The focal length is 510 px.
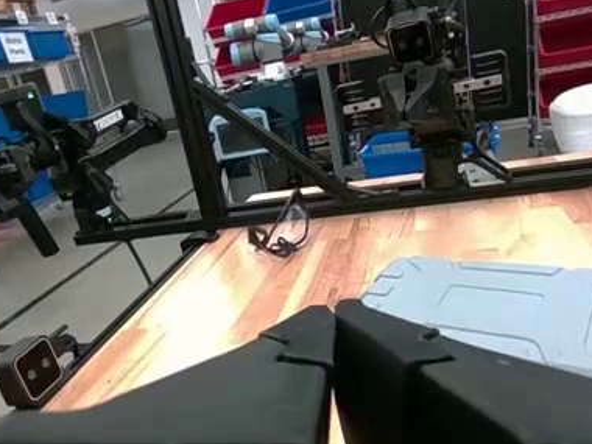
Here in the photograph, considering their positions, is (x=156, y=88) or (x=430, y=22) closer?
(x=430, y=22)

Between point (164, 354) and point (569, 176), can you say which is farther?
point (569, 176)

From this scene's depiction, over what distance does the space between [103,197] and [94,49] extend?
12.997 ft

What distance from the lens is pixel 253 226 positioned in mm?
793

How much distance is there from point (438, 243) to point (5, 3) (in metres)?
4.054

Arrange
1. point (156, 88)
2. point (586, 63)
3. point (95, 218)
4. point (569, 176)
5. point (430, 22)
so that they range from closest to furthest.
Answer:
point (430, 22)
point (569, 176)
point (95, 218)
point (586, 63)
point (156, 88)

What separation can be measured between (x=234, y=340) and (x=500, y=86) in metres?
0.382

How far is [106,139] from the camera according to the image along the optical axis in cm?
87.8

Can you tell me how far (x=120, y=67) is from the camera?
4.299 meters

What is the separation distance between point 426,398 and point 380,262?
1.689 feet

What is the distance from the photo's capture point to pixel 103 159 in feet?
2.831

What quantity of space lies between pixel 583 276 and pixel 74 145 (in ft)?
2.452

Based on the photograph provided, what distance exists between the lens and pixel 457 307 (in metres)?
0.356

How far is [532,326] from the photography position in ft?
1.049

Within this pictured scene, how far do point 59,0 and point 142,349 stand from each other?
4.826 m

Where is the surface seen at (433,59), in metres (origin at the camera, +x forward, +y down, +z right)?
(0.561, -0.176, 0.150)

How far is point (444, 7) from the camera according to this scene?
58.9 cm

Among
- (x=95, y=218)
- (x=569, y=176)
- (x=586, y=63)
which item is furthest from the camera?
(x=586, y=63)

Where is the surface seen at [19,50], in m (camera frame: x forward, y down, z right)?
(3.363, -1.154, -1.868)

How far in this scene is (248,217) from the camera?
80.1 centimetres

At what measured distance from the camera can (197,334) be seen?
19.33 inches

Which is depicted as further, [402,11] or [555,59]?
[555,59]

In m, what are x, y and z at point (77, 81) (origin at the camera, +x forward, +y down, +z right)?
(4.176, -1.166, -1.828)
